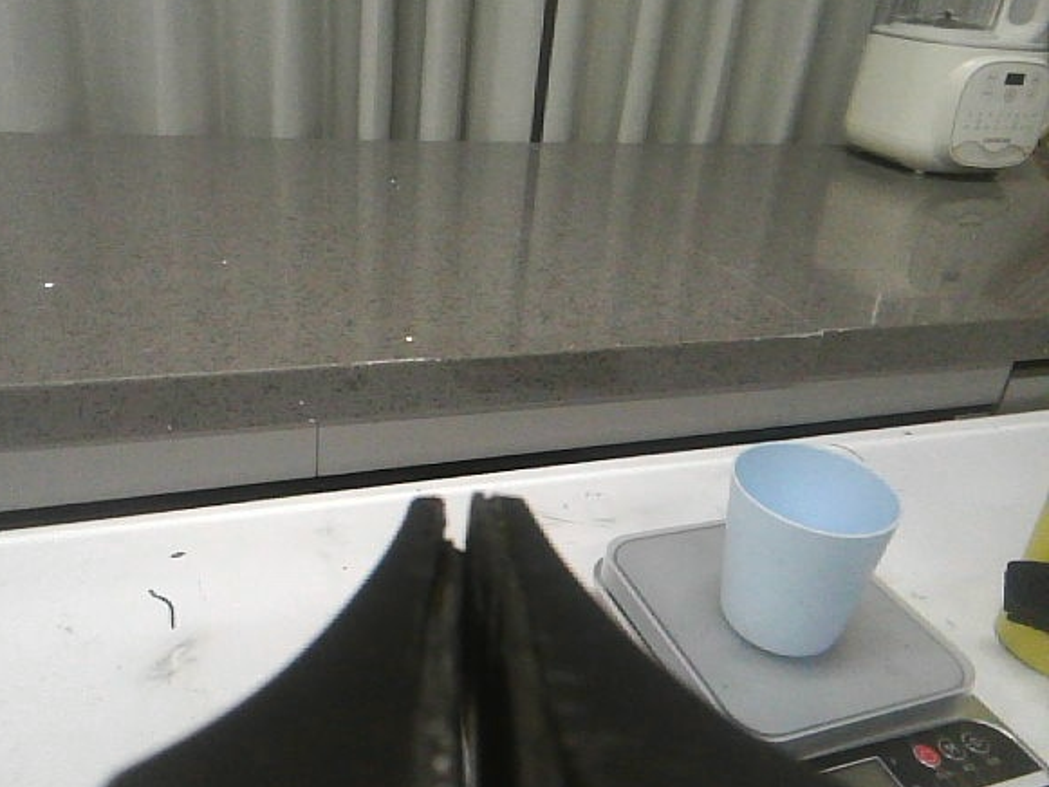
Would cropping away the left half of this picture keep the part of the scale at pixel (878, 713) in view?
Yes.
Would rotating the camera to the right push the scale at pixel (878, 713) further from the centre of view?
No.
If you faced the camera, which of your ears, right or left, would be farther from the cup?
Right.
